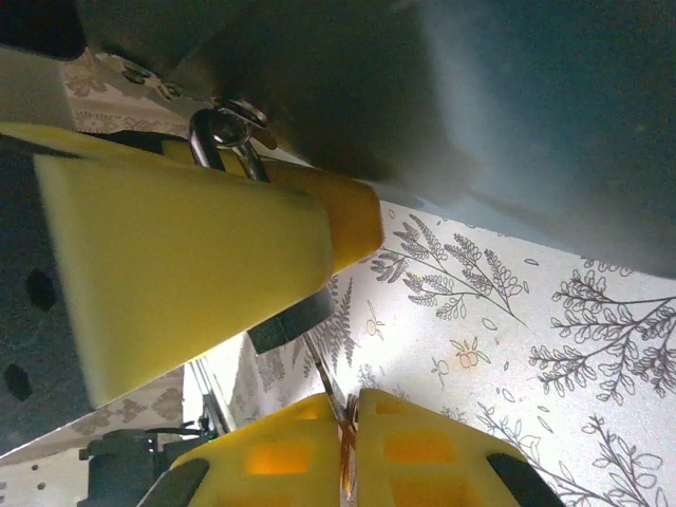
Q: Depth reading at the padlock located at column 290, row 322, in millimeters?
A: approximately 80 mm
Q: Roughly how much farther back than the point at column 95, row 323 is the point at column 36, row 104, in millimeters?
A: approximately 50 mm
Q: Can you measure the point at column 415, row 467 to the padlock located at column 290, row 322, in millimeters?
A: approximately 34 mm
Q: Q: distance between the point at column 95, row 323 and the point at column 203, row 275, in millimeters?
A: approximately 15 mm
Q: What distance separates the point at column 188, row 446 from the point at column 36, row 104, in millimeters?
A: approximately 471 mm
